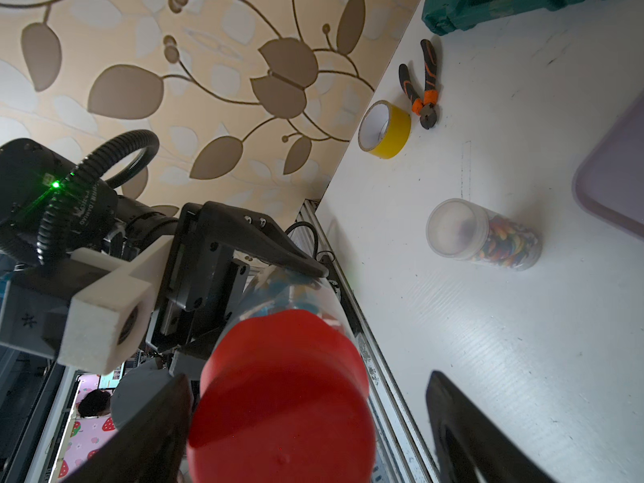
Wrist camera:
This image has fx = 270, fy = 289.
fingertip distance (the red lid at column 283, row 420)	1.3 cm
